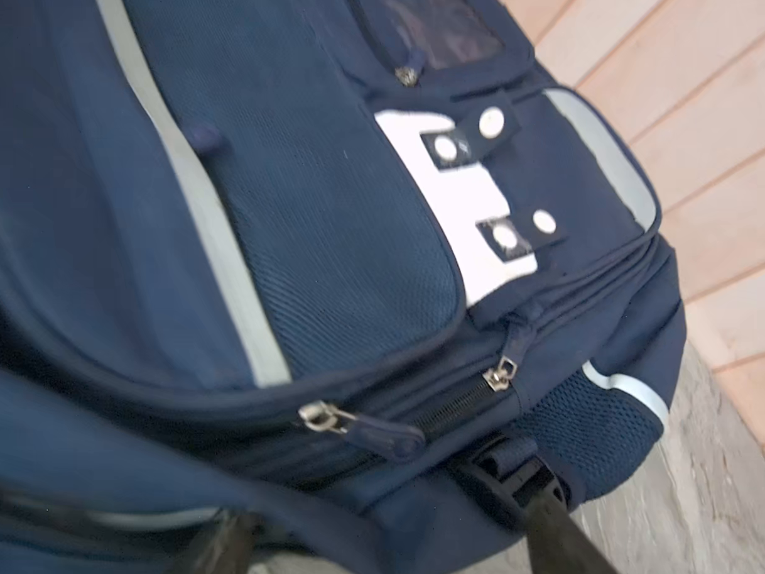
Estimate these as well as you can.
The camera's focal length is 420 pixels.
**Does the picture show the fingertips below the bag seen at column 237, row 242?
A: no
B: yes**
B

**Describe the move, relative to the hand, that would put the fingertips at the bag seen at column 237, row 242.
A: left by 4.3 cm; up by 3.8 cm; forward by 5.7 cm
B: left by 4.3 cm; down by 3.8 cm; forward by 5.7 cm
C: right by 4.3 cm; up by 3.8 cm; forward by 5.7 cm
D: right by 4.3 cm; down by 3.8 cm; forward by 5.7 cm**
A

